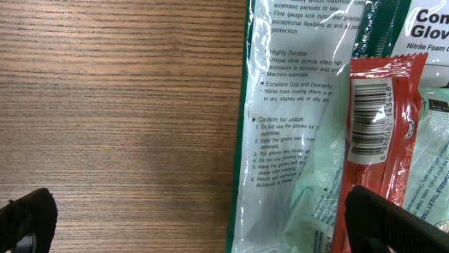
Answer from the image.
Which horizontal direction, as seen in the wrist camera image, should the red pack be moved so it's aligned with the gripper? left
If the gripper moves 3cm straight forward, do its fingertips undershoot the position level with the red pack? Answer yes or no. no
